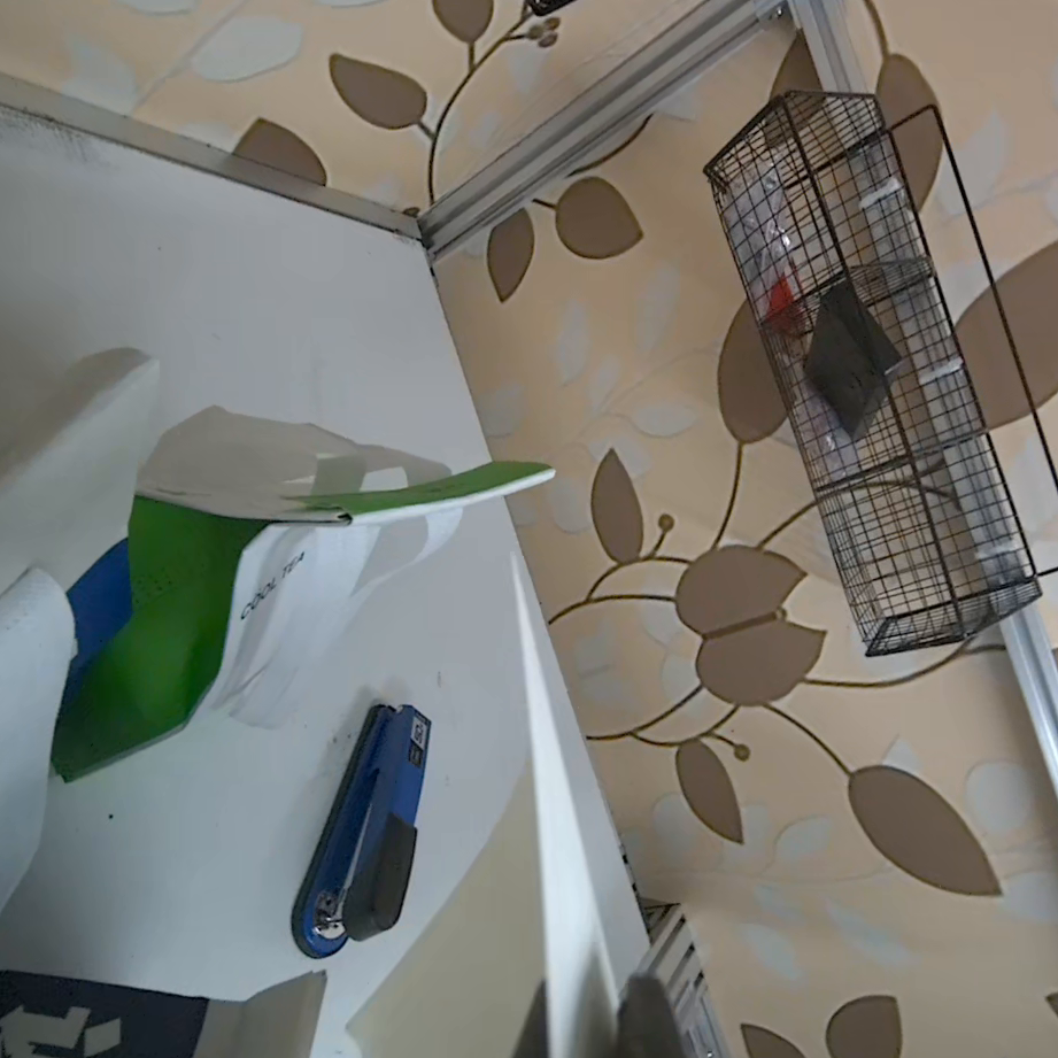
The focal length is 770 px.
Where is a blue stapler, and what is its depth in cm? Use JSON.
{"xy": [349, 902], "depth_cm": 45.4}
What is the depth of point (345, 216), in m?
0.711
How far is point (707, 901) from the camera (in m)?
0.827
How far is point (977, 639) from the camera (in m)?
0.668
